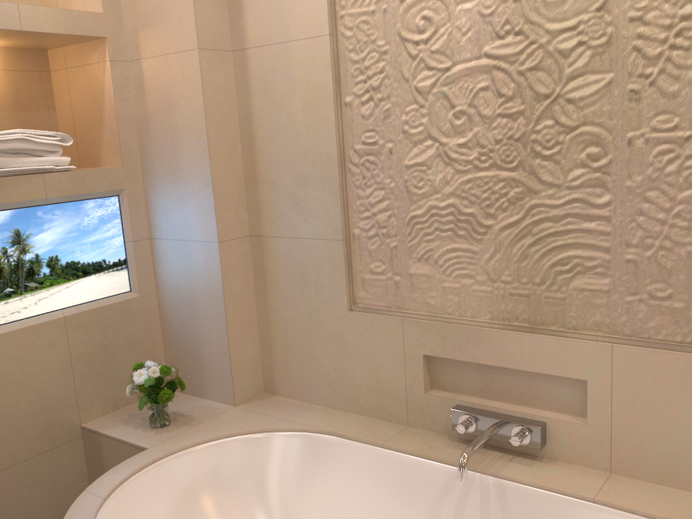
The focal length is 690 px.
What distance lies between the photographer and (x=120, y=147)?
2.48 metres

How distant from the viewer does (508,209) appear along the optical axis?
6.28 feet

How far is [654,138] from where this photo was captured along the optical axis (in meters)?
1.65

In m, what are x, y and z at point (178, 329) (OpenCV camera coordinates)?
(-0.63, 0.26, 2.60)

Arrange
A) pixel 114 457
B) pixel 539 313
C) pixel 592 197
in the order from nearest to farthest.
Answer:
pixel 592 197 → pixel 539 313 → pixel 114 457

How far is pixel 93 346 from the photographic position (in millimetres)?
2434

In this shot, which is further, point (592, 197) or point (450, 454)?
point (450, 454)

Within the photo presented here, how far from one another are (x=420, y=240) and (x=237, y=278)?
724 millimetres

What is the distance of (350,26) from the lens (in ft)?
6.90

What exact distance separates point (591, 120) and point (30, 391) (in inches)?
74.7

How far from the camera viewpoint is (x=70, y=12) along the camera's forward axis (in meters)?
2.30

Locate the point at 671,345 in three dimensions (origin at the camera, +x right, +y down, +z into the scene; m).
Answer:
(0.81, 0.21, 1.70)

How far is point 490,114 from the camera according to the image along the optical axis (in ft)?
6.19

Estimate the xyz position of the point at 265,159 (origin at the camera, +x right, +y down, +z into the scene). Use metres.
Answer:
(-0.28, -0.34, 2.38)

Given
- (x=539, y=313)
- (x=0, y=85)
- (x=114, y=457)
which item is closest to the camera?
(x=539, y=313)

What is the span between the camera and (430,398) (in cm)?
215

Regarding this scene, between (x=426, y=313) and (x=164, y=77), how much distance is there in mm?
1205

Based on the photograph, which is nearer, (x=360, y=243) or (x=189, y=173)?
(x=360, y=243)

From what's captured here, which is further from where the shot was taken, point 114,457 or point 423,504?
point 114,457

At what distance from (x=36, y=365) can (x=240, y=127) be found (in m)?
1.05

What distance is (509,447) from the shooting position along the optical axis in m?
2.01

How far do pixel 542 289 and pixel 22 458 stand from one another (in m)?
1.73

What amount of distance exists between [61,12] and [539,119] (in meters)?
1.57
